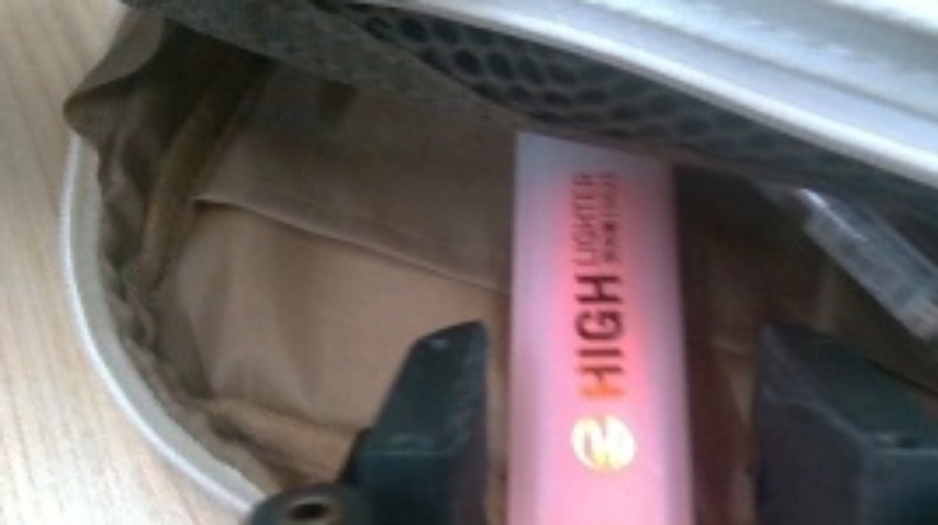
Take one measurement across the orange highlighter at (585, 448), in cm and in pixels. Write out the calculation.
Physical size ≈ 2.0 cm
Opposite edges: (512, 448), (687, 448)
Size in the image = 687 − 512 = 175 px
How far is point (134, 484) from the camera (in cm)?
12.5
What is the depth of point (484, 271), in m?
0.128
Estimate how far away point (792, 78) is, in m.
0.067
